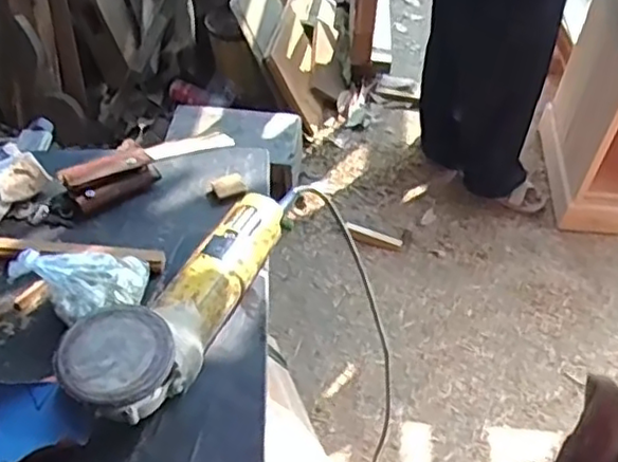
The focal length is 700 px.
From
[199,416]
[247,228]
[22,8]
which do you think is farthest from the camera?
[22,8]

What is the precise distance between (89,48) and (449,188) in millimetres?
1173

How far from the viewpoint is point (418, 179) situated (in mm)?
2101

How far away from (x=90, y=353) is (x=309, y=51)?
177.3cm

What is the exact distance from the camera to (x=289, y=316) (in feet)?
5.766

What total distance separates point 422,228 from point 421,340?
1.258 feet

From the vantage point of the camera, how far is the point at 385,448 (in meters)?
1.592

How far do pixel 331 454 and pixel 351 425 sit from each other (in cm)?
8.5

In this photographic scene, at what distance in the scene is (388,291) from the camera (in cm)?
183.6

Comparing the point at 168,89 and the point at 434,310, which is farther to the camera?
the point at 168,89

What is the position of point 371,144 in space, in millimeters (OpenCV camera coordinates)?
(195, -269, 2172)

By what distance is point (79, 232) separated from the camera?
782 millimetres

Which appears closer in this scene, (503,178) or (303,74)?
(503,178)

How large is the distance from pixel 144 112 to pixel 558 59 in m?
1.280

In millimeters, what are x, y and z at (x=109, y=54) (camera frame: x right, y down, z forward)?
(-615, -545, 2150)

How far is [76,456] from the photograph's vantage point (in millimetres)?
617

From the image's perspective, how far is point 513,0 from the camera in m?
1.619

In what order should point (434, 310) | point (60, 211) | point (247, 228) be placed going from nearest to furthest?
point (247, 228)
point (60, 211)
point (434, 310)

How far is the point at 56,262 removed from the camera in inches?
26.86

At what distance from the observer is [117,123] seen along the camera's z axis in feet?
7.085

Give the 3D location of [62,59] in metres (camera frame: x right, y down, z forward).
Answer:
(-0.757, -0.527, 2.144)

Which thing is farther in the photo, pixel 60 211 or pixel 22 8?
pixel 22 8

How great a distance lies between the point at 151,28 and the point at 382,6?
0.797 metres
